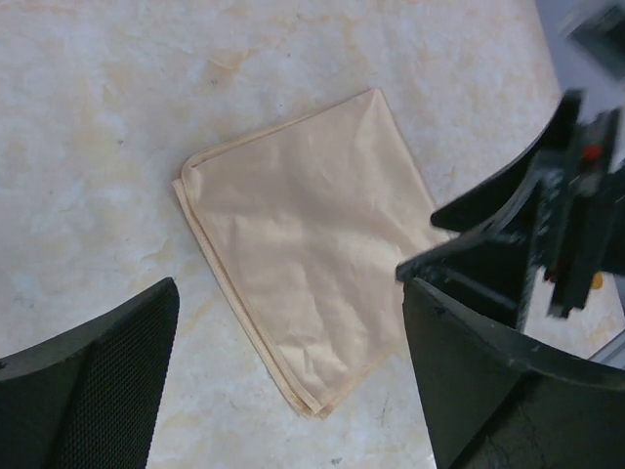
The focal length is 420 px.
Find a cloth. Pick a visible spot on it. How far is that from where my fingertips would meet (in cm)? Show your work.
Where the fingertips would meet: at (291, 289), depth ~ 14.9 cm
Cloth: at (306, 197), depth ~ 40.3 cm
Ahead = object depth - fingertip depth = 40.3 - 14.9 = 25.4 cm
Right of the fingertips ~ 1.4 cm
Down from the fingertips ~ -5.4 cm
Distance = sqrt(ahead**2 + right**2 + down**2) = sqrt(25.4**2 + 1.4**2 + (-5.4)**2) = 26.0 cm
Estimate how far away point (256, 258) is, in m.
0.37
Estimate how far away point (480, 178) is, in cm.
52.7
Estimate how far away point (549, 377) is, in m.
0.07
